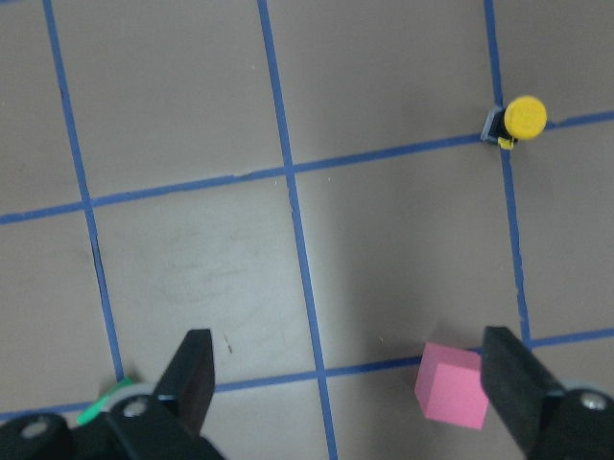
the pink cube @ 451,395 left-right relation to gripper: right
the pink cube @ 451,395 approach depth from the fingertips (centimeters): 26.7
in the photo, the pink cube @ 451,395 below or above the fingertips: below
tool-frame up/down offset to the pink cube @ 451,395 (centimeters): down 19.0
